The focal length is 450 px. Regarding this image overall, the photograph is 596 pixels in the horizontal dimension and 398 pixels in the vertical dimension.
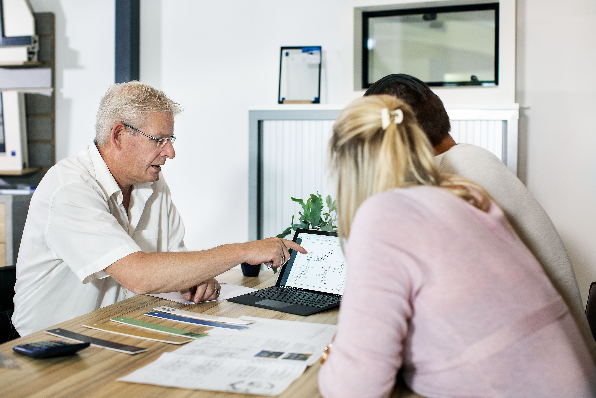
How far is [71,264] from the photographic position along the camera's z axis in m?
1.31

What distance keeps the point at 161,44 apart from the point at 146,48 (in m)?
0.12

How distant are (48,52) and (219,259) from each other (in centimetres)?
296

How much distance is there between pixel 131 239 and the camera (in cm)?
126

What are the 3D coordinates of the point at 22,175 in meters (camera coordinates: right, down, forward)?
(-2.12, -0.18, 3.49)

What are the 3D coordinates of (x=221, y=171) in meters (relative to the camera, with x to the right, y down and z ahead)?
(-0.53, -0.19, 3.14)

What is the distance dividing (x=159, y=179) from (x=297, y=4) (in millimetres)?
1707

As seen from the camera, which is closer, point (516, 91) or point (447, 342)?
point (447, 342)

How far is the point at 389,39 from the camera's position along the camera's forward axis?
279cm

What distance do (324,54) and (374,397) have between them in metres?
2.51

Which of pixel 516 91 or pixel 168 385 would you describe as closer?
pixel 168 385

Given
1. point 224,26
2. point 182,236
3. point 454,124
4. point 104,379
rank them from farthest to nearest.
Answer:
point 224,26
point 454,124
point 182,236
point 104,379

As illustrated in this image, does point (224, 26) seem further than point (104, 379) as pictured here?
Yes

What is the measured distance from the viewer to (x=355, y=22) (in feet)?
8.95

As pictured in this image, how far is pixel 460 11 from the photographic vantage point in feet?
8.77

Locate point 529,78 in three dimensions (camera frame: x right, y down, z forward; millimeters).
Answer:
(1311, -684, 2578)

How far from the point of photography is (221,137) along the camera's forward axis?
10.2 feet

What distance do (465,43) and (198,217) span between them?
206 centimetres

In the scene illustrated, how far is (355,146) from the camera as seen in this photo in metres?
0.81

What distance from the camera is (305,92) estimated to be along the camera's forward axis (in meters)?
2.82

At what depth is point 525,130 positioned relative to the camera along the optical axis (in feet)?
8.52

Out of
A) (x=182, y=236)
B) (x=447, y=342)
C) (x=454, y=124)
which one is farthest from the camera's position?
(x=454, y=124)

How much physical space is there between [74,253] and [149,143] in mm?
471
